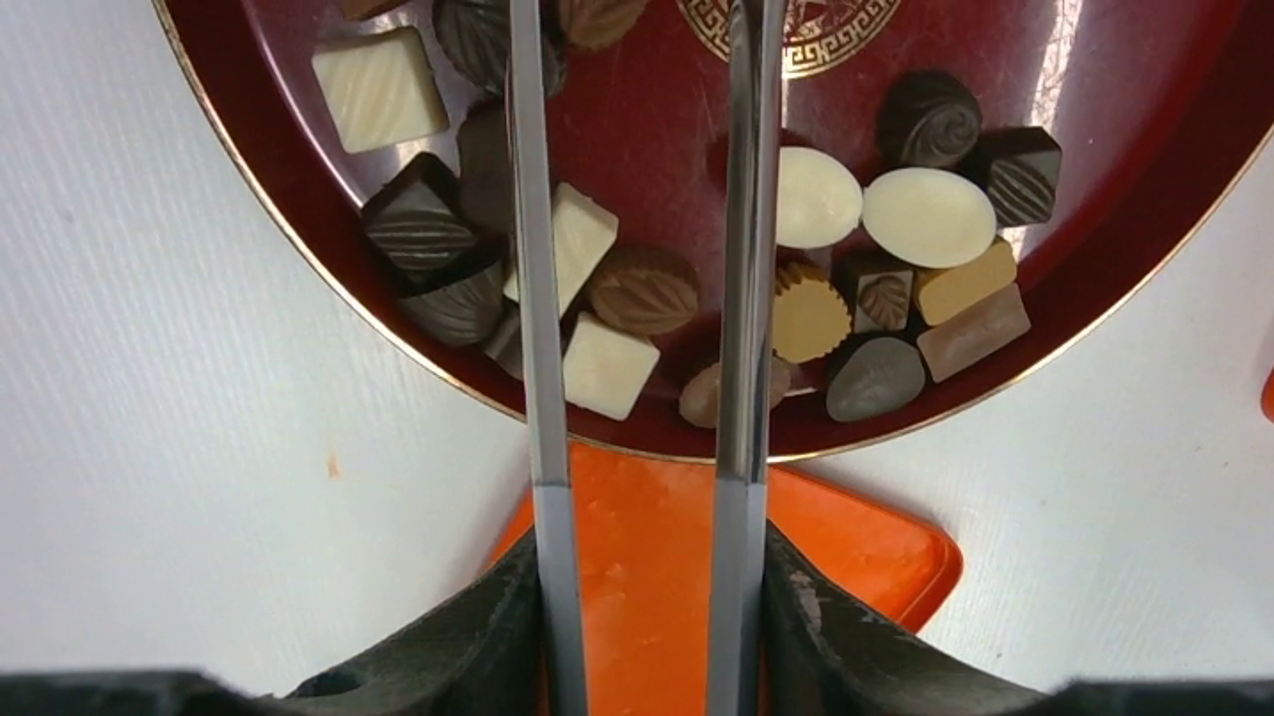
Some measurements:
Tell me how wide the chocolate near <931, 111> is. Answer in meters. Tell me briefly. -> Roughly 0.028 meters.
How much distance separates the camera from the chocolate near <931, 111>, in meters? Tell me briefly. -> Close to 0.211 meters.
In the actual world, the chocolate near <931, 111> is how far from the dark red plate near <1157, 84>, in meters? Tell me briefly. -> Around 0.083 meters, point to point.
